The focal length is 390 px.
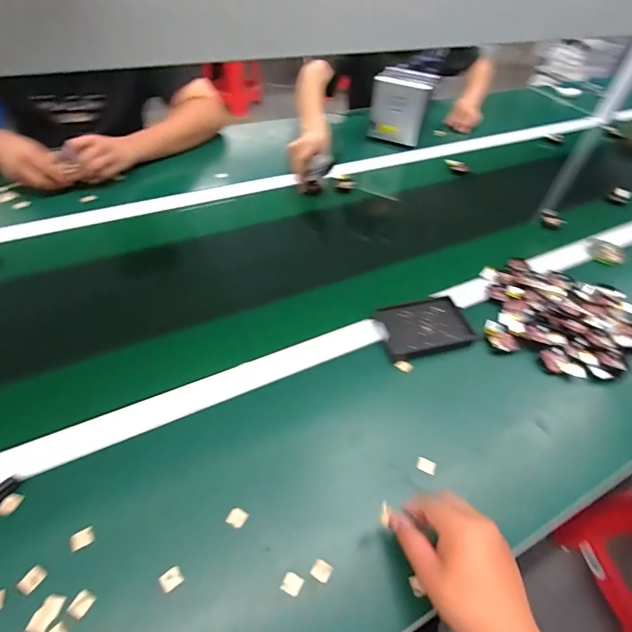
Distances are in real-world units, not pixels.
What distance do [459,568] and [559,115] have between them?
1897 mm

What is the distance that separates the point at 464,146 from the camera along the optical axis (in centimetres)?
104.8

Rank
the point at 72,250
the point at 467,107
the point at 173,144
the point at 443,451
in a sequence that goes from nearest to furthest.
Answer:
the point at 443,451 → the point at 72,250 → the point at 173,144 → the point at 467,107

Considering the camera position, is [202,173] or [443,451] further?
[202,173]

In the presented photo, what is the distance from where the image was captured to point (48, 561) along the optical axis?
1.224 feet

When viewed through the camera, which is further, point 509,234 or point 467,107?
point 467,107

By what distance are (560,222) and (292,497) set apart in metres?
0.810

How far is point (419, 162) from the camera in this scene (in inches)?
38.92

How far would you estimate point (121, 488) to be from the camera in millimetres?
415

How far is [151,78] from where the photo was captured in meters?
0.924

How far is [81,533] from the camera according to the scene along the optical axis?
1.269 ft

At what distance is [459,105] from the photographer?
1.120 meters

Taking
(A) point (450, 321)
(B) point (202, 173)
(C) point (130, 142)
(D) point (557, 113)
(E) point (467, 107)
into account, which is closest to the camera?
(A) point (450, 321)

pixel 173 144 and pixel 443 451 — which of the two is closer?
pixel 443 451

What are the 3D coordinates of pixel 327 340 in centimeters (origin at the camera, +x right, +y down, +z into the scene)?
(1.7, 3.6, 57.3)

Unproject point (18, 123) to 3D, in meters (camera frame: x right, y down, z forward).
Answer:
(-0.686, -0.443, 0.886)

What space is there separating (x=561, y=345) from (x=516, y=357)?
6.7 cm

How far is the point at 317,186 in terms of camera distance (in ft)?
2.771

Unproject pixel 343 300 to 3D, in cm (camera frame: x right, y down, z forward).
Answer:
(4.6, -2.5, 63.5)

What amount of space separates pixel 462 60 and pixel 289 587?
4.919 ft

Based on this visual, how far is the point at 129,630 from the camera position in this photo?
1.133 feet

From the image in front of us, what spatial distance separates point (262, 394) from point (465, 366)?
1.001 feet

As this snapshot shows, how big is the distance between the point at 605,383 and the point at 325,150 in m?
0.679
